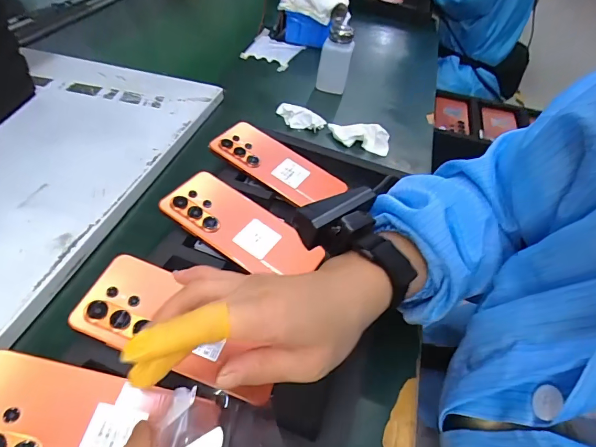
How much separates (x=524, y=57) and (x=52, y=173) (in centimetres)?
148.4

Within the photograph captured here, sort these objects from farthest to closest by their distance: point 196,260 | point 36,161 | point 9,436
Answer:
1. point 36,161
2. point 196,260
3. point 9,436

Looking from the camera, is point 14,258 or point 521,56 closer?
point 14,258

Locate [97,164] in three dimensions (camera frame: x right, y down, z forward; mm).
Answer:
(-250, -73, 472)

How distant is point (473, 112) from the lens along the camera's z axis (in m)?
0.999

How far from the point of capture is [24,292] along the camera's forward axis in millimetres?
335

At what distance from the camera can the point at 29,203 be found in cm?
41.2

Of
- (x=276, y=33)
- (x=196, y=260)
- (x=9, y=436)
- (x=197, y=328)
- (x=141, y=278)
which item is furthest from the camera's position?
(x=276, y=33)

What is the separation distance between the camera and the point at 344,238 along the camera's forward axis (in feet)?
0.986

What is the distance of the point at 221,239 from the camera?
38.7 centimetres

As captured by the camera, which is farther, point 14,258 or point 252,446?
point 14,258

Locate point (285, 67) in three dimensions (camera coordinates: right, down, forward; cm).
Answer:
(-2.6, -30.9, 76.8)

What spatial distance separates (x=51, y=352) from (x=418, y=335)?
12.64 inches

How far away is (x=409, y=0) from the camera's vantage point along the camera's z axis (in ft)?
4.037

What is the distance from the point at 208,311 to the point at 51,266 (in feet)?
0.750

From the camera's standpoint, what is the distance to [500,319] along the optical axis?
267 millimetres

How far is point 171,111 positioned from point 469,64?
40.16 inches

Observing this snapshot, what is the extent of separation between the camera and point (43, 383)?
266 millimetres

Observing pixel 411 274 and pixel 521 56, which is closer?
pixel 411 274

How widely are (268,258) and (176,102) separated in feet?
1.102

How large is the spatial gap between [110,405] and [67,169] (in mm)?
305

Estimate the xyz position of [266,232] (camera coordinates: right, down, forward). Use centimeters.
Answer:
(-3.4, 0.9, 40.8)

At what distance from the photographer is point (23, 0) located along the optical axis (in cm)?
131.4
